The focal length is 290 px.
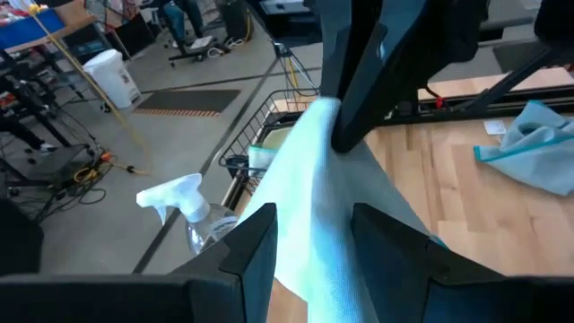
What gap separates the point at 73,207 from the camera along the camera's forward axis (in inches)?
93.89

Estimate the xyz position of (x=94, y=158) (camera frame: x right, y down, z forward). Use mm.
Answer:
(-1922, -58, 2839)

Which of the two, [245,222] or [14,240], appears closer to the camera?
[245,222]

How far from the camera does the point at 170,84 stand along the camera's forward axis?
387.3cm

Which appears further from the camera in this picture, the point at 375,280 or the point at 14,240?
the point at 14,240

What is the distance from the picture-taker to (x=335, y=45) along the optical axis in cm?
12.7

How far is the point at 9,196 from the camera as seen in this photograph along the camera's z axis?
2.69 meters

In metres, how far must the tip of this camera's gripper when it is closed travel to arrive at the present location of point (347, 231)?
0.01

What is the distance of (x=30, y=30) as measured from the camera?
3050mm

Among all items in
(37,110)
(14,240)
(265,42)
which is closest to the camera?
(14,240)

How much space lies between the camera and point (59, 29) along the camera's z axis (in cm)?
325.5

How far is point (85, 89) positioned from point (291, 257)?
199.83 inches

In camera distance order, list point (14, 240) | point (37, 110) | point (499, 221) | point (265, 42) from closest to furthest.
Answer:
point (499, 221)
point (14, 240)
point (37, 110)
point (265, 42)

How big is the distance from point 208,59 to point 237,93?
1.46 metres

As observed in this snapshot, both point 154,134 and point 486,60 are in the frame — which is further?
point 154,134

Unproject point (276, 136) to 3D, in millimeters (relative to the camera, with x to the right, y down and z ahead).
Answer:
(-30, -64, 685)

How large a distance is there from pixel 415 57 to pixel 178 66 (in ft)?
15.53

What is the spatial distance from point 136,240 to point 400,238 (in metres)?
2.16

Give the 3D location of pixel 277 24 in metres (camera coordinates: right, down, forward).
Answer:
(-0.008, -0.093, 0.193)

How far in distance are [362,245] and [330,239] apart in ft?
0.06

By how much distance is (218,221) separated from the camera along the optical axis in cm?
39.4

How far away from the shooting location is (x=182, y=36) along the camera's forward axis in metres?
4.46

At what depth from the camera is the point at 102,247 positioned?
194.8cm

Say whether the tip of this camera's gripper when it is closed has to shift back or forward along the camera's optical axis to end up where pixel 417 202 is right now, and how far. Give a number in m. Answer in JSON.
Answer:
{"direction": "forward", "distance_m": 0.424}

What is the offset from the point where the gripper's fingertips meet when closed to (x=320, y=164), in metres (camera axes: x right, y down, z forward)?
(0.002, -0.019, 0.008)

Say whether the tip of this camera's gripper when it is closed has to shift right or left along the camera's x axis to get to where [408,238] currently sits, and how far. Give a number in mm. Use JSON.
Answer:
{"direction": "right", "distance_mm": 21}

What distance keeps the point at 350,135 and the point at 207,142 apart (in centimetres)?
257.3
